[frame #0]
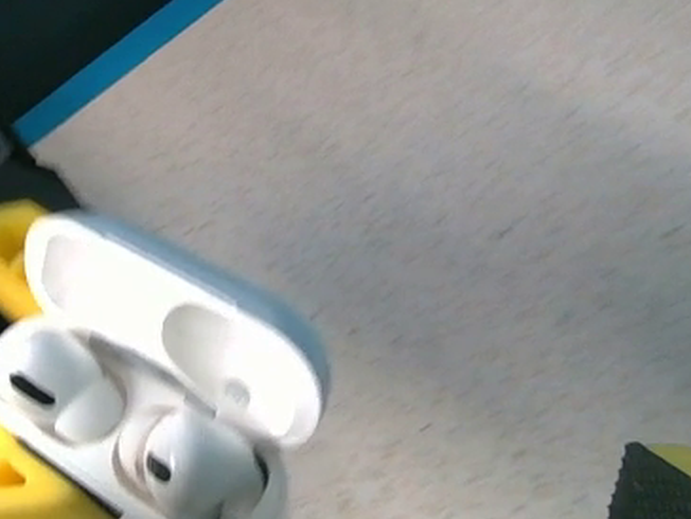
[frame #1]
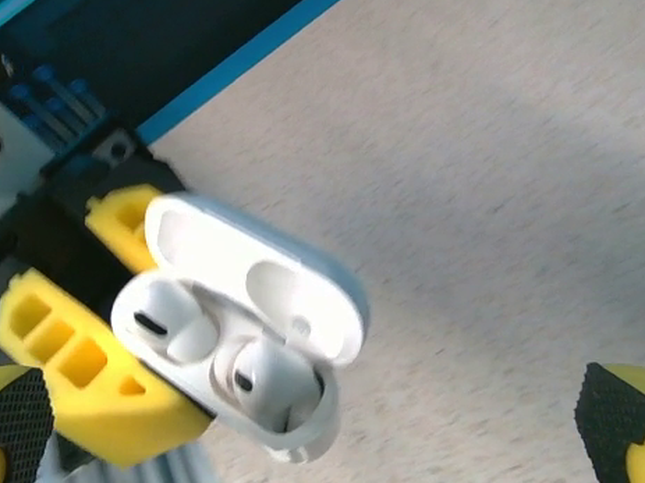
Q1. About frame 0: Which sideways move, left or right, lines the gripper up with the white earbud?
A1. Left.

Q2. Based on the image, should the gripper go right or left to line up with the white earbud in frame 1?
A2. Left.

